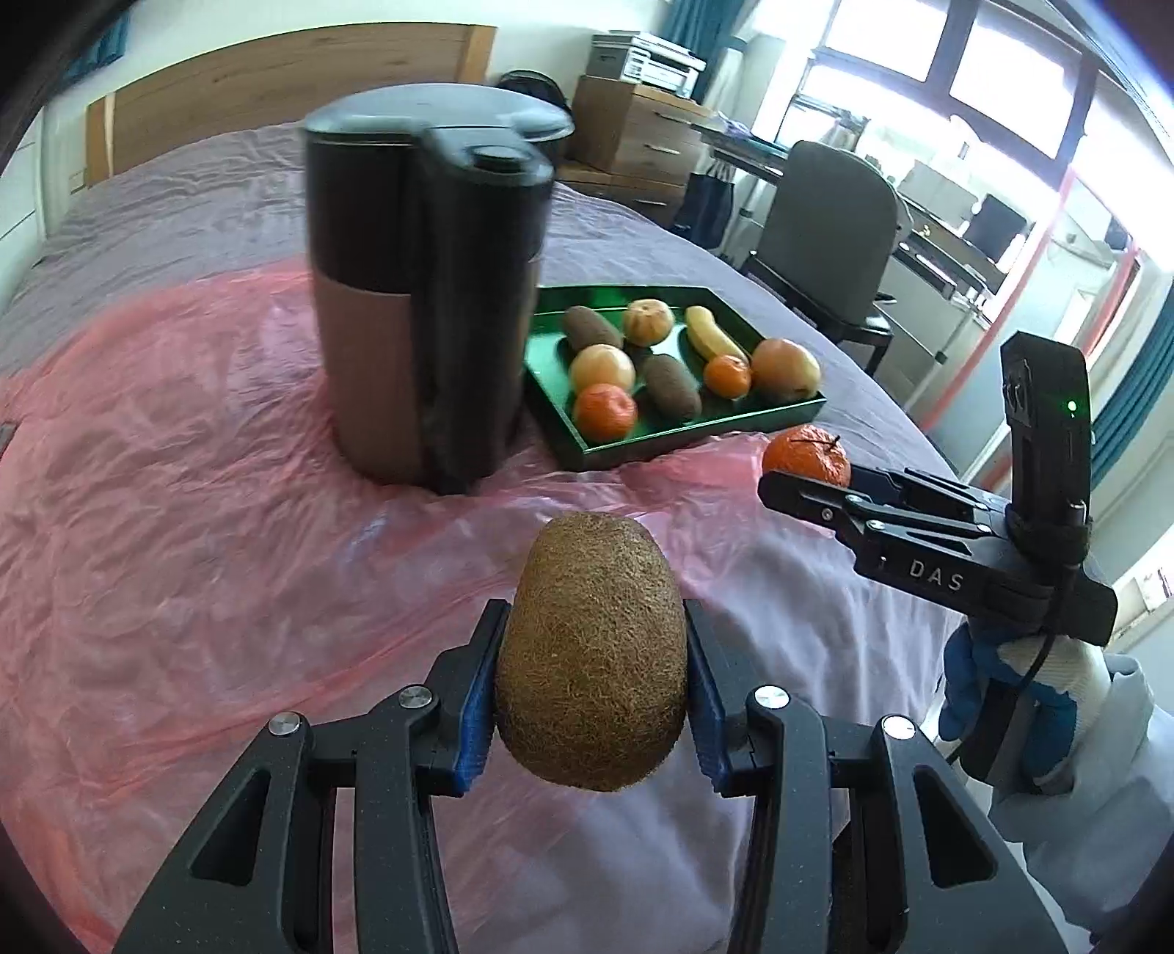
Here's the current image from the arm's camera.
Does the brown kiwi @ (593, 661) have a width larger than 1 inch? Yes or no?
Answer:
Yes
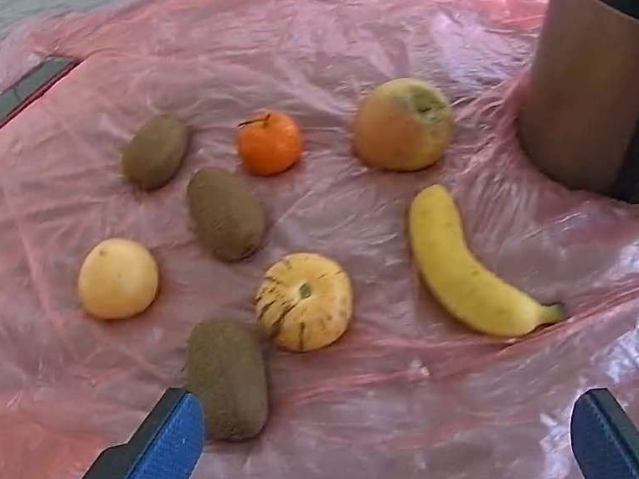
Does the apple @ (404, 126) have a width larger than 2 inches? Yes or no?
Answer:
Yes
